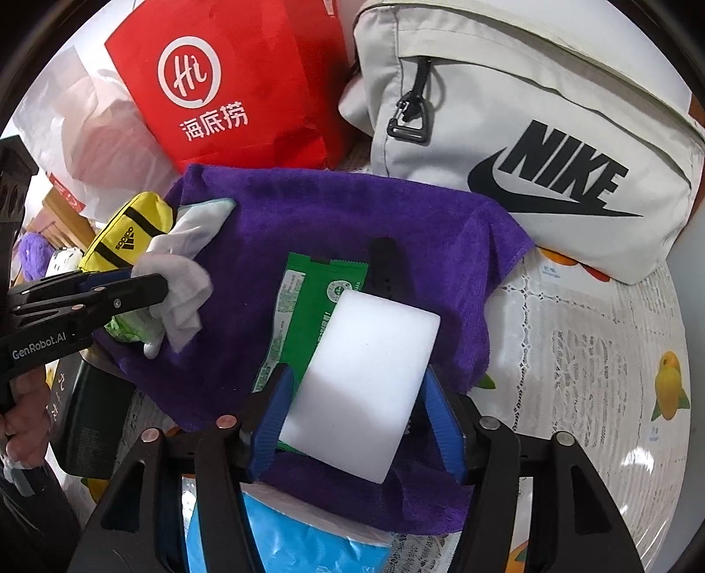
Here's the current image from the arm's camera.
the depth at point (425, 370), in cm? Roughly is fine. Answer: 11 cm.
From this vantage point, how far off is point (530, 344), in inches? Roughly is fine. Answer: 6 in.
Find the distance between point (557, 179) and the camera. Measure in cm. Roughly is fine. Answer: 13 cm.
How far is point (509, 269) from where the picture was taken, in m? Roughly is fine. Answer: 0.15 m.
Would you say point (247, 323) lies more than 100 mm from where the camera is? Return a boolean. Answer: True
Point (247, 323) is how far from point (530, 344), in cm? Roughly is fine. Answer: 19 cm.
